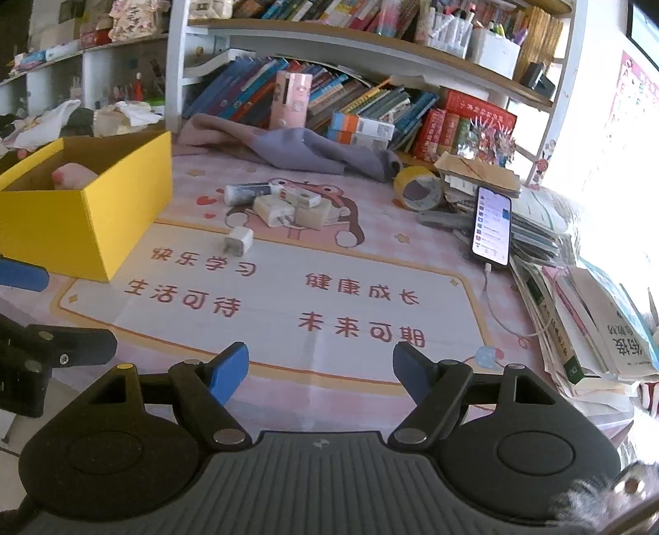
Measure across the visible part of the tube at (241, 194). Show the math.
Real span ≈ 7.3 cm
Endpoints: (224, 196), (271, 192)
Span in pixels = √((271 - 224)² + (196 - 192)²) = 47 px
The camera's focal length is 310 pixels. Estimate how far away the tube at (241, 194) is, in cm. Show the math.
Depth = focal length · real span / span in pixels = 310 · 7.3 / 47 = 48.1 cm
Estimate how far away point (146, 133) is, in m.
0.376
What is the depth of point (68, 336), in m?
0.097
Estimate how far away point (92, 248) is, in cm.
26.0
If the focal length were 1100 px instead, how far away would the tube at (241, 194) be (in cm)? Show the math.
Depth = focal length · real span / span in pixels = 1100 · 7.3 / 47 = 170.9 cm
